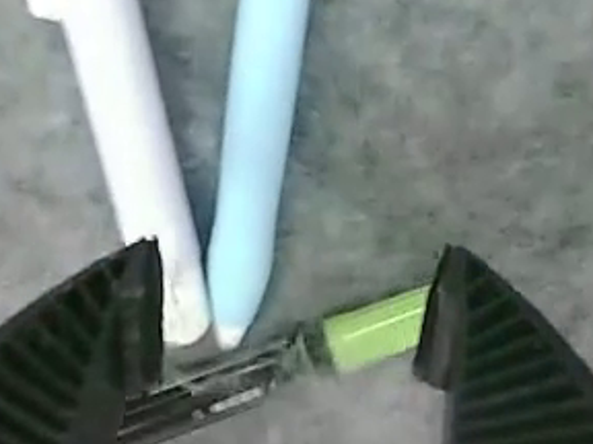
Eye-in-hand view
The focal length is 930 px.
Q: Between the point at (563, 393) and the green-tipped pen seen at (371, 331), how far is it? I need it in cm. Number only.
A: 7.0
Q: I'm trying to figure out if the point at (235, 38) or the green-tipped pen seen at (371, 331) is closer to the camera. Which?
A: point at (235, 38)
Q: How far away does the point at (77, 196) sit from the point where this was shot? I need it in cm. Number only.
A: 16.3
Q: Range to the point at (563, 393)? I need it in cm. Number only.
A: 10.5
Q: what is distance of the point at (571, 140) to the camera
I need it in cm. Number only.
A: 16.7
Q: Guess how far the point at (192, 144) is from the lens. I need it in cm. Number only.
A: 16.0
